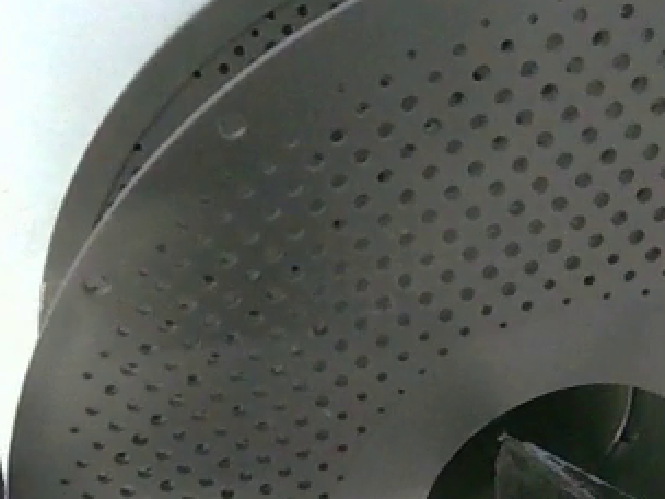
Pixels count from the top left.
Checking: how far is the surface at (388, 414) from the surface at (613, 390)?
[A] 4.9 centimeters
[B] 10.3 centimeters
[A]
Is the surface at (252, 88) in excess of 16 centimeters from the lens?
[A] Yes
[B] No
[B]
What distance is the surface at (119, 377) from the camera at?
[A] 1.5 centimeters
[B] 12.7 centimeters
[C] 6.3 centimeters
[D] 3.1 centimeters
[B]
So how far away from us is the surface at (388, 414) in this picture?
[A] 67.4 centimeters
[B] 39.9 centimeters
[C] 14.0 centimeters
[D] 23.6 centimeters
[C]
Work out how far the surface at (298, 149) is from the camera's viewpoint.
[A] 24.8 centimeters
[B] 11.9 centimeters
[B]
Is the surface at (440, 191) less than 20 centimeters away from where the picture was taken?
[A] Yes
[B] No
[A]
